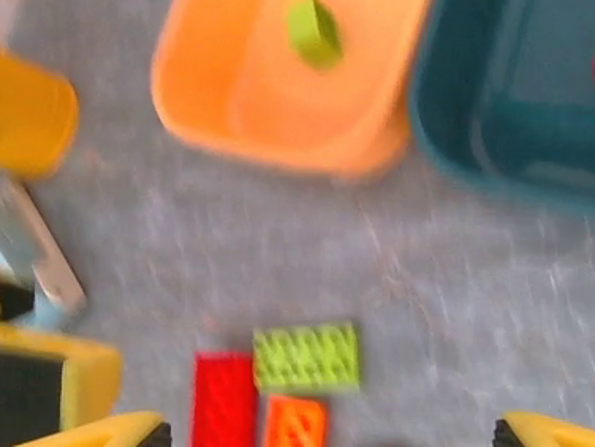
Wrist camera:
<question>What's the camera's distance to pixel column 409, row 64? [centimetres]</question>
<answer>29.1cm</answer>
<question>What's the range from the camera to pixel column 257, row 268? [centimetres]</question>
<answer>38.7cm</answer>
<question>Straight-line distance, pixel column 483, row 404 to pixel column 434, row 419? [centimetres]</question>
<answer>2.6cm</answer>
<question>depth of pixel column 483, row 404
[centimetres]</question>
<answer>30.1cm</answer>
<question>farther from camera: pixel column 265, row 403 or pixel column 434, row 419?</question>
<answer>pixel column 265, row 403</answer>
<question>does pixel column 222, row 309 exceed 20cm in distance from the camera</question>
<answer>yep</answer>
